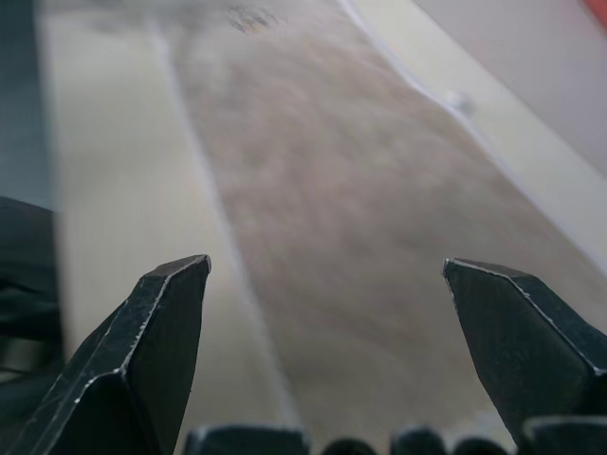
The camera sees pixel 558,129 at a depth of 0.31m.
The camera sees pixel 331,271 at a depth of 0.22m.
The camera sees pixel 542,350 at a depth of 0.06m.
The camera sees pixel 137,53 at a depth of 0.33m.
The camera sees pixel 322,304 at a depth of 0.21m.
The camera sees pixel 265,66 at a depth of 0.33m.
In this image, the depth of pixel 486,233 is roughly 0.24m.
